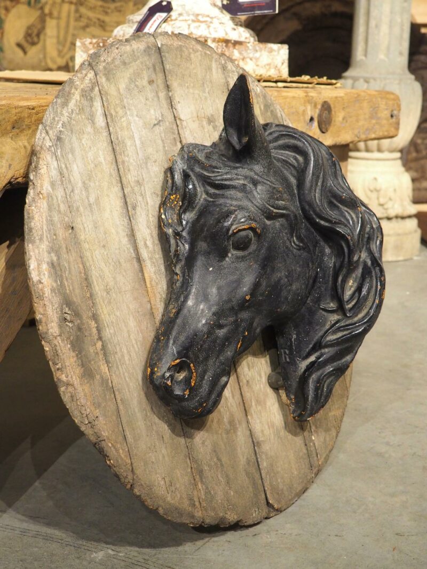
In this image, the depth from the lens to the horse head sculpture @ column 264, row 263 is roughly 1.5 m.
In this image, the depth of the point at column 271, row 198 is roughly 1.5 m.
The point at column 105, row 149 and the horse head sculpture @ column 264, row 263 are 0.3 m apart.
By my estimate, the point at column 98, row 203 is 1.5 m from the camera.
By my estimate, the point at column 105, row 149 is 1.5 m from the camera.
